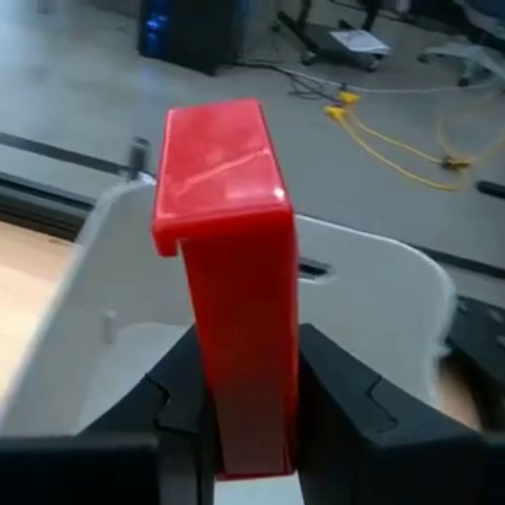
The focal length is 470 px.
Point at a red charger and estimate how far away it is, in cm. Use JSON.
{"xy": [221, 212], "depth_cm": 5.8}
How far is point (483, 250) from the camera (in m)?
1.84
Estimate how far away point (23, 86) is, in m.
2.10
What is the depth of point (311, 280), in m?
0.21
